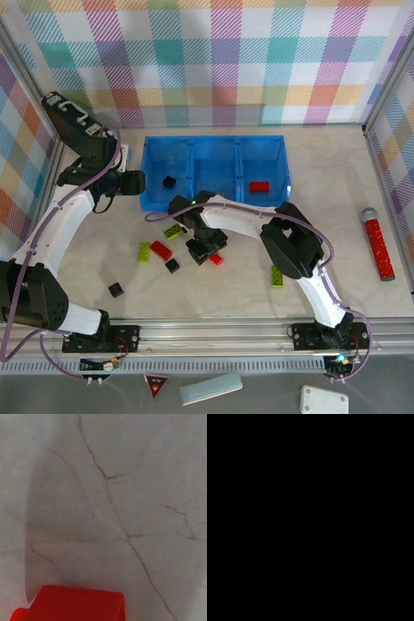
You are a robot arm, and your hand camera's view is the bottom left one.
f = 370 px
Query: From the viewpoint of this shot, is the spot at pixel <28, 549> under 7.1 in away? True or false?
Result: true
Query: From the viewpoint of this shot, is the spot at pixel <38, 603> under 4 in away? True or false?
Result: true
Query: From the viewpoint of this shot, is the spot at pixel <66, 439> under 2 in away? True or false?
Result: false
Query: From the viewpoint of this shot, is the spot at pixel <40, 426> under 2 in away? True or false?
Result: false
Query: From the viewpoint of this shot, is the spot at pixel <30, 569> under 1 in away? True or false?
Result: false
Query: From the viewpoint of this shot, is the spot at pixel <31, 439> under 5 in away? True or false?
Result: true
